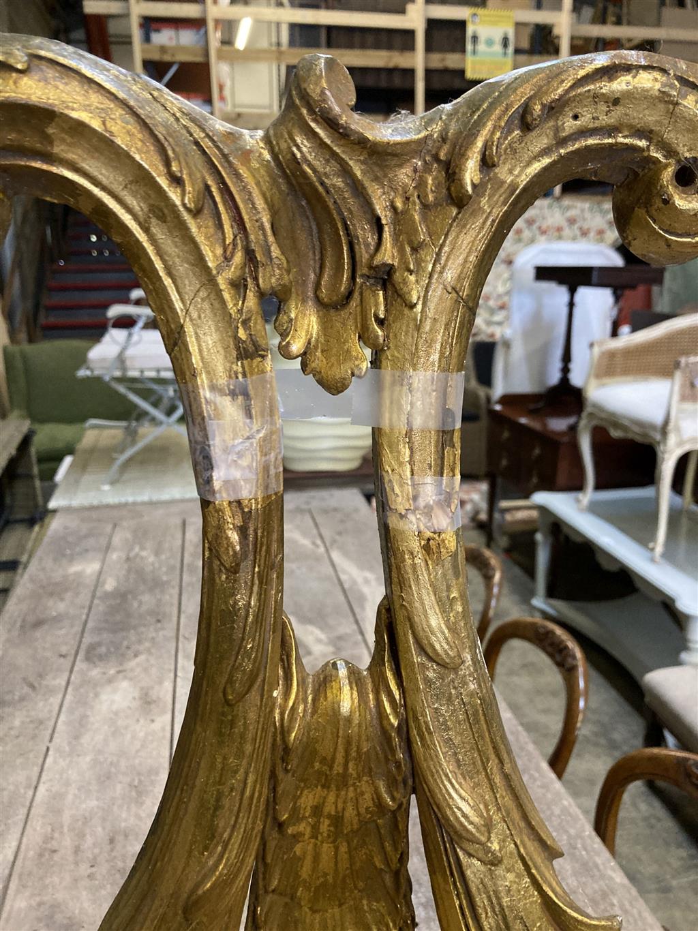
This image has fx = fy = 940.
Q: What's the depth to the wooden chest of drawers?
(A) 3.54 m (B) 6.31 m
A: A
